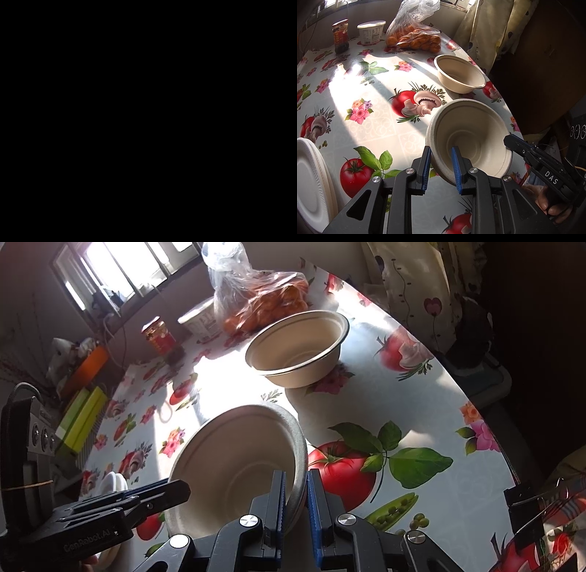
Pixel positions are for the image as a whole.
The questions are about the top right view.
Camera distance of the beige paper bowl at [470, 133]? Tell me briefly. 187 millimeters from the camera.
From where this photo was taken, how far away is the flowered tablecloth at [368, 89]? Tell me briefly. Maybe 196 millimeters.
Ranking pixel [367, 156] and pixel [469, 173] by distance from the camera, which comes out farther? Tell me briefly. It's pixel [367, 156].
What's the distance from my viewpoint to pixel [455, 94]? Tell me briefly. The camera is 263 millimeters from pixel [455, 94].
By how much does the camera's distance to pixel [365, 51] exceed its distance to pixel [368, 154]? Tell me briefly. 134 millimeters.
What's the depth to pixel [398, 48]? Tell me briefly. Its depth is about 322 millimeters.
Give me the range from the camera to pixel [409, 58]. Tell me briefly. Maybe 296 millimeters.
